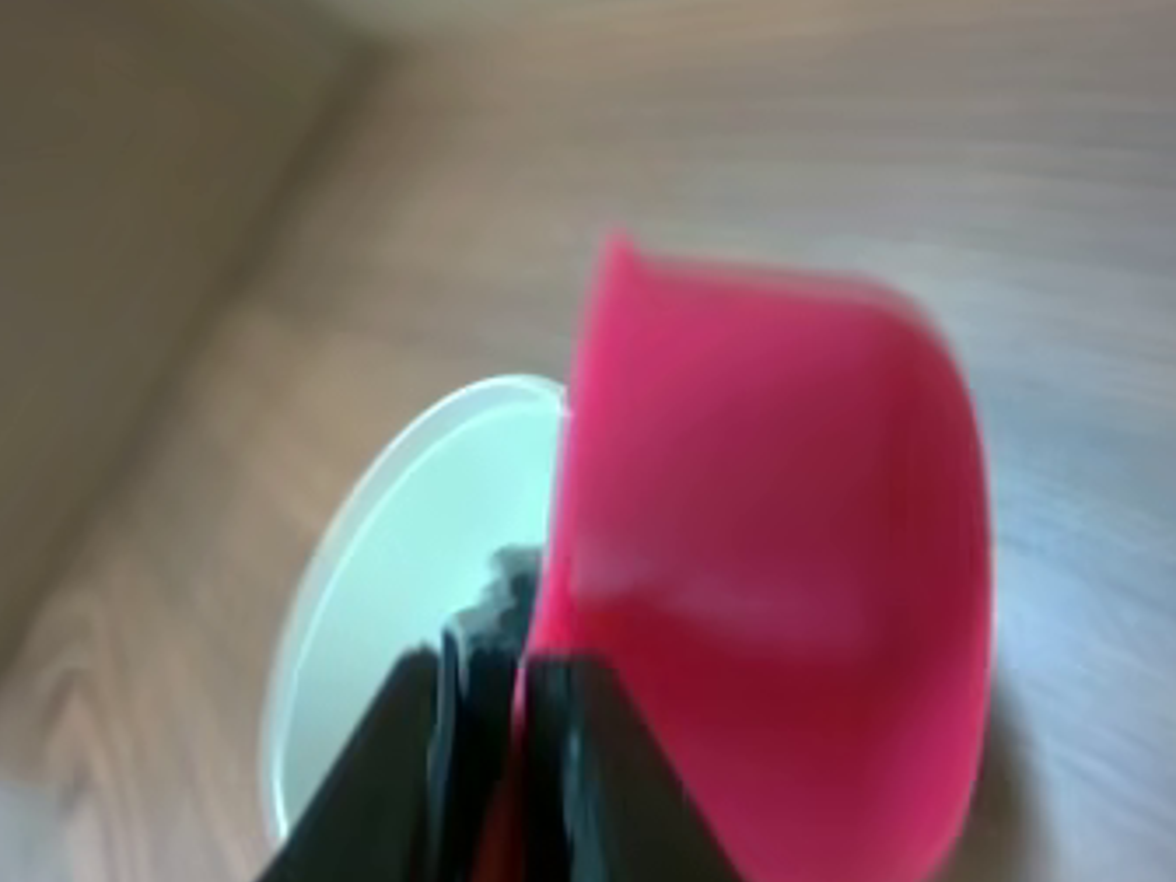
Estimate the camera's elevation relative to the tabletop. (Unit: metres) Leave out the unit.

0.296

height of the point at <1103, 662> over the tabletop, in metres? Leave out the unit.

0.000

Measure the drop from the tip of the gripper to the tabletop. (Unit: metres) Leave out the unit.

0.236

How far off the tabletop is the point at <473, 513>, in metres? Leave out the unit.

0.067

